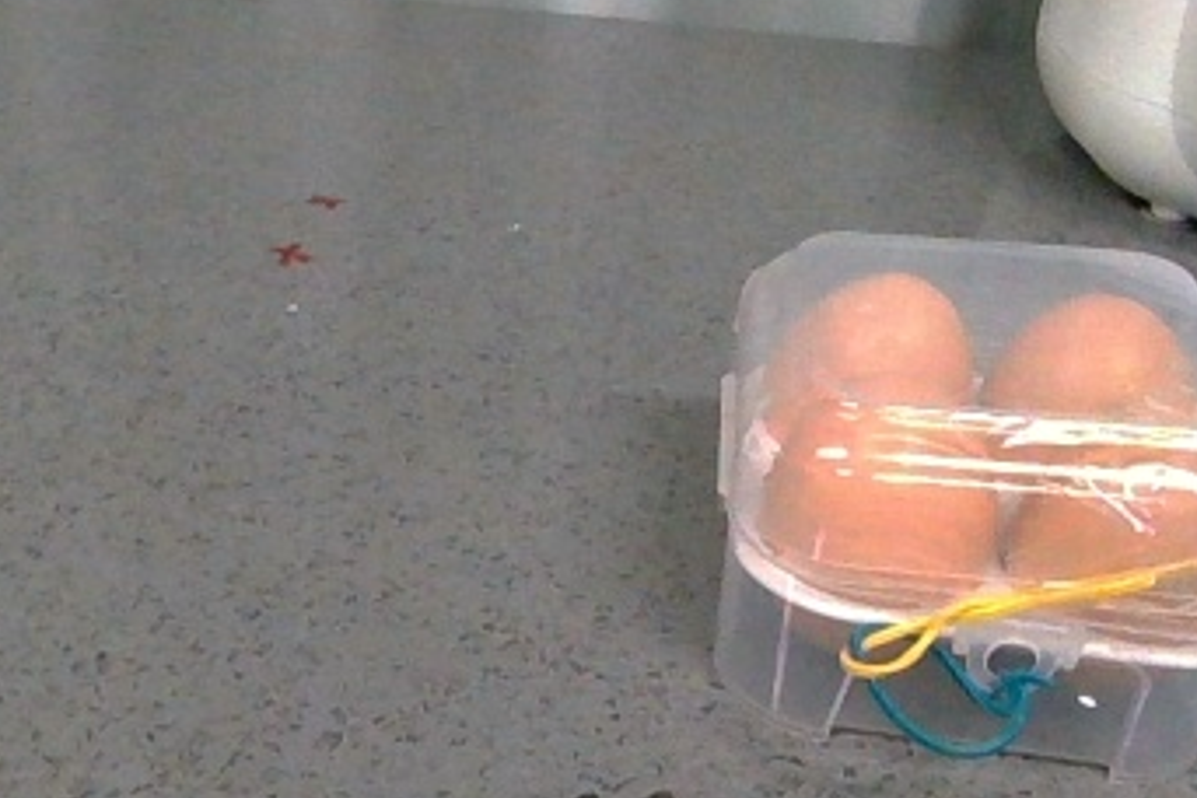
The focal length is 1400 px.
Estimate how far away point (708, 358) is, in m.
0.396
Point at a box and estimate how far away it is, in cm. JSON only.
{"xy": [1020, 488], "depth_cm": 24.2}
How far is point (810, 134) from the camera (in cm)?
57.5
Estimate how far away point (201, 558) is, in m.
0.301
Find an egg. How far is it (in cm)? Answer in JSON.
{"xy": [880, 505], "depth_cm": 24.4}
